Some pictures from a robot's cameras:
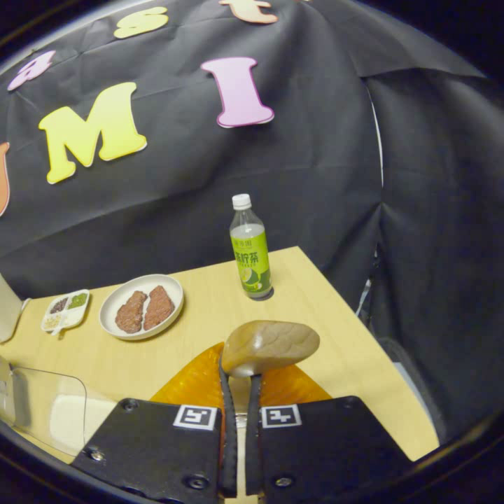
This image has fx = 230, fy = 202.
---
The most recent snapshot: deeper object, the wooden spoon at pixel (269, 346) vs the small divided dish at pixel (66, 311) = The small divided dish
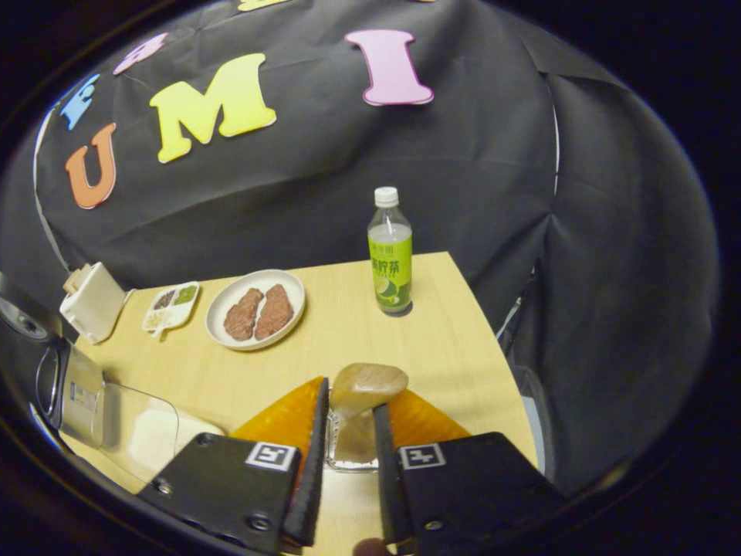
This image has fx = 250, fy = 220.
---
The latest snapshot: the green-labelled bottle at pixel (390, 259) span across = 5.8 cm
